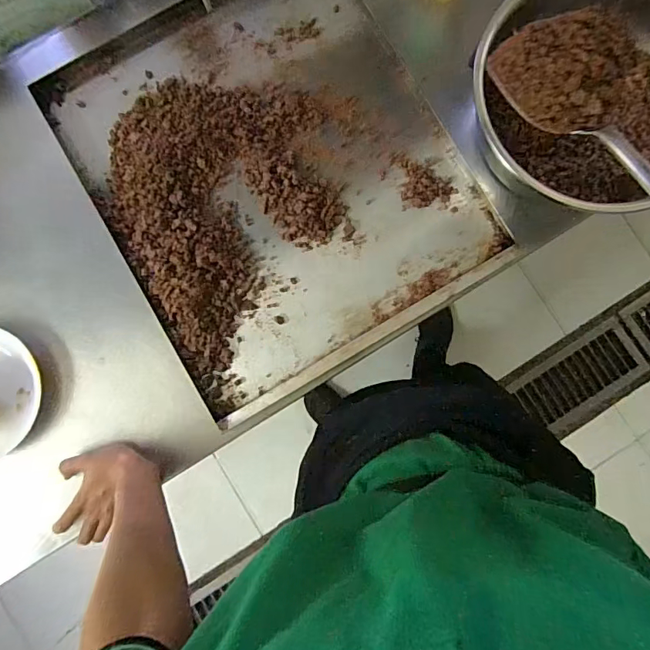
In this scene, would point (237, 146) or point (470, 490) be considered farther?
point (237, 146)

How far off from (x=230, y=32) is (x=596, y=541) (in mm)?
811

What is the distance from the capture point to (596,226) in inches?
59.00

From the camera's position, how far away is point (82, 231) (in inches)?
27.13

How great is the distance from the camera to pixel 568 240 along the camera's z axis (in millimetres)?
1553

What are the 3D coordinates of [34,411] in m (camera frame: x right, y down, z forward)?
(-0.426, 0.123, 0.695)

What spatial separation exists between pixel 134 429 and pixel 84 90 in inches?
21.13

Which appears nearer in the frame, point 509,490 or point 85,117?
point 509,490

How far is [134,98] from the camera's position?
0.714m

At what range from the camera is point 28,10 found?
0.376m

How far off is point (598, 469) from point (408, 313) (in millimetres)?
1439

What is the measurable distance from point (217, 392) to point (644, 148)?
0.723 meters

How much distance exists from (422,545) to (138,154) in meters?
0.654

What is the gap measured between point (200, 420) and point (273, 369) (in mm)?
124

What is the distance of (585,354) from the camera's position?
5.076ft

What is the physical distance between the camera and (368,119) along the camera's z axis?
698mm

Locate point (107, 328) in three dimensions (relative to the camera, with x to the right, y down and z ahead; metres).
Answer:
(-0.327, 0.003, 0.698)

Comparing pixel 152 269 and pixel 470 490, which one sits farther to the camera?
pixel 152 269

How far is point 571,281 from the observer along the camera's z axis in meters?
1.590

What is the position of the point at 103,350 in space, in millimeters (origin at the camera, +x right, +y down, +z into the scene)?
(-333, 35, 702)

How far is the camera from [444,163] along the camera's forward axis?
693 mm
